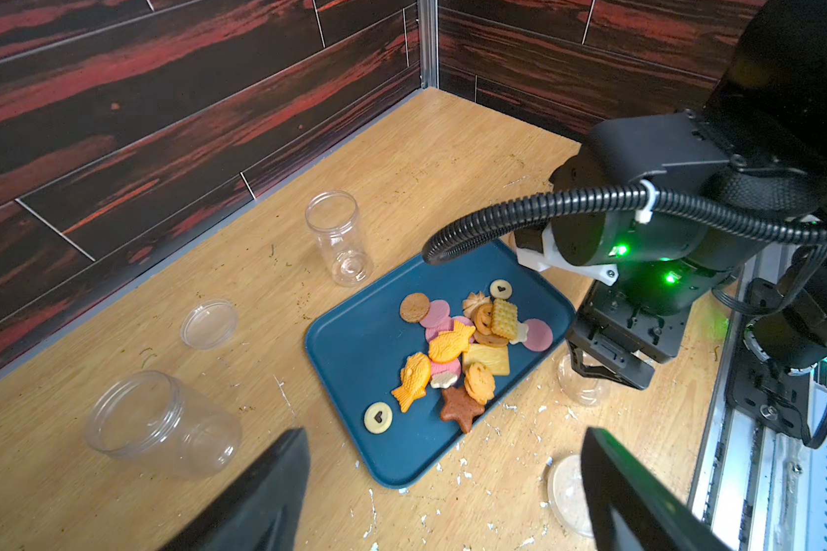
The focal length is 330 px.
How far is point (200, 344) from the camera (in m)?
0.428
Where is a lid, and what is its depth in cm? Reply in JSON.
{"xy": [210, 324], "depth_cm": 44.5}
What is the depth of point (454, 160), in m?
0.649
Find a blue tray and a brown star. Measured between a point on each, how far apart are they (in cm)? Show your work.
Blue tray: at (359, 341), depth ~ 42.8 cm
Brown star: at (461, 407), depth ~ 36.1 cm
Offset in the image plane ~ 13.7 cm
Depth offset = 42.8 - 36.1 = 6.7 cm
Distance = sqrt(offset in the image plane**2 + depth offset**2) = sqrt(13.7**2 + 6.7**2) = 15.3 cm
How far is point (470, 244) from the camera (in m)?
0.146
